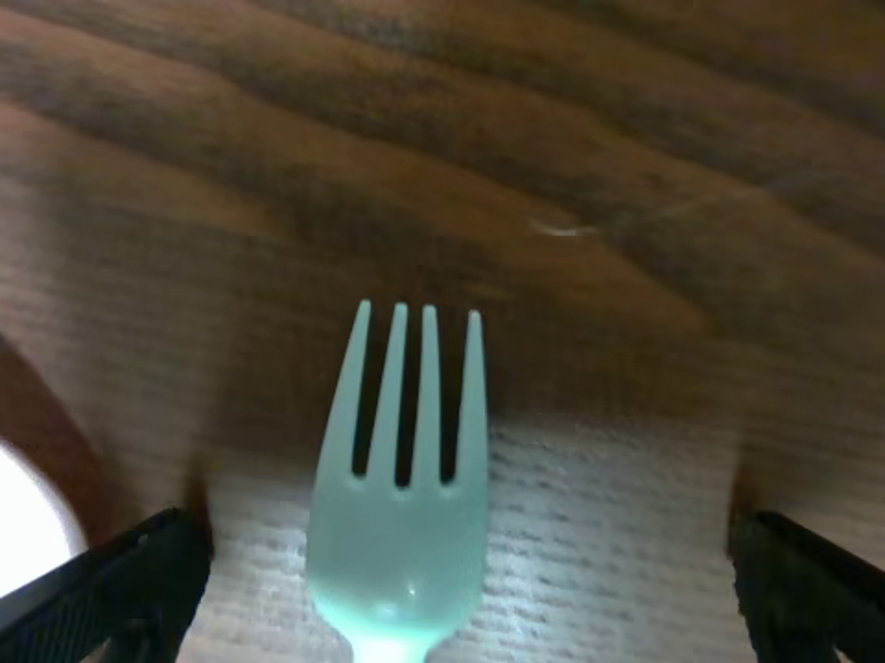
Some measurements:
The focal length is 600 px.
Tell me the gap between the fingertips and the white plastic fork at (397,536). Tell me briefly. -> The white plastic fork at (397,536) sits 1.6 centimeters from the gripper's fingertips.
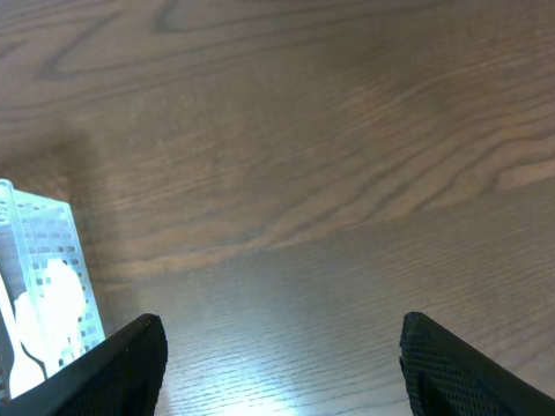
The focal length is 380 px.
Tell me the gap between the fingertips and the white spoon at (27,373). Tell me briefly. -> The white spoon at (27,373) sits 39.5 centimeters from the gripper's fingertips.
